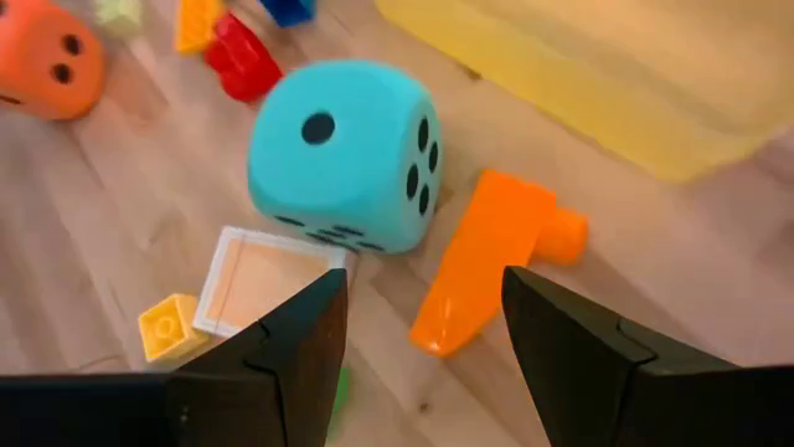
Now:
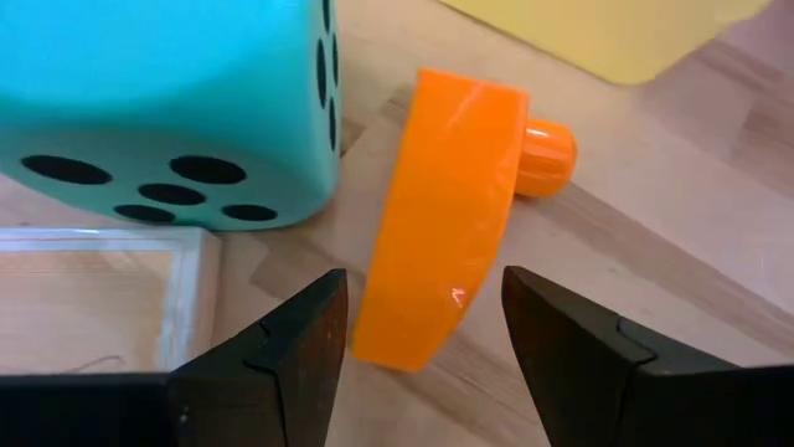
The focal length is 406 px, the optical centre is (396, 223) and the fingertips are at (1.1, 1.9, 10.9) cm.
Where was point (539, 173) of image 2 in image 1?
[559, 243]
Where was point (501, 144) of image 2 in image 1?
[529, 222]
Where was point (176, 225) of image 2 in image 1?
[335, 244]
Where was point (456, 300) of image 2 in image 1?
[483, 310]
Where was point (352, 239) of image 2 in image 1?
[432, 267]
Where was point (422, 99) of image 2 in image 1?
[481, 187]
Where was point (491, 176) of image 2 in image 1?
[519, 241]
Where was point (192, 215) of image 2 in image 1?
[342, 241]
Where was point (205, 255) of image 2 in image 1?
[346, 263]
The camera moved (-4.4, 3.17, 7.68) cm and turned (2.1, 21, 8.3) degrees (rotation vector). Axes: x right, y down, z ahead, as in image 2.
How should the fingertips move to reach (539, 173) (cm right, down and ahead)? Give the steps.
Same point in image 1: (559, 243)
Lens distortion: small
Without the rotation = (559, 243) rotated by (-2.1, -21, -8.3) degrees = (405, 244)
Shift in x = 405 - 539 = -134 px
Pixels from centre = 405 - 396 = 9 px
Depth = (focal length * move right - pixels from centre * move ahead) / shift = (406 * (-4.4) - 9 * 7.68) / (-134) = (-1786.4 - 69.12) / (-134) = -1855.52 / (-134) = 13.8 cm
Right of the camera = (x - centre x) * depth / focal length = (539 - 396) * 13.8 / 406 = 4.9 cm
Down from the camera = (y - centre y) * depth / focal length = (173 - 223) * 13.8 / 406 = -1.7 cm
From the fingertips = (right, down, depth) - fingertips = (4.9, -1.7, 13.8) - (1.1, 1.9, 10.9) = (3.8, -3.6, 2.9) cm
Would the fingertips close on that exact spot? no
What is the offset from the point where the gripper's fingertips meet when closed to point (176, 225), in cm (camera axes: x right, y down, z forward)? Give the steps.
Same point in image 1: (335, 244)
Lens distortion: small
Without the rotation = (335, 244) rotated by (-2.1, -21, -8.3) degrees = (172, 285)
Shift in y = 285 - 225 = 60 px
Pixels from centre = 285 - 223 = 62 px
Depth = (focal length * move down - pixels from centre * move ahead) / shift = (406 * 3.17 - 62 * 7.68) / 60 = (1287.02 - 476.16) / 60 = 810.86 / 60 = 13.5 cm
Right of the camera = (x - centre x) * depth / focal length = (176 - 396) * 13.5 / 406 = -7.3 cm
Down from the camera = (y - centre y) * depth / focal length = (225 - 223) * 13.5 / 406 = 0.1 cm
From the fingertips = (right, down, depth) - fingertips = (-7.3, 0.1, 13.5) - (1.1, 1.9, 10.9) = (-8.4, -1.8, 2.6) cm
Would the fingertips close on that exact spot? no
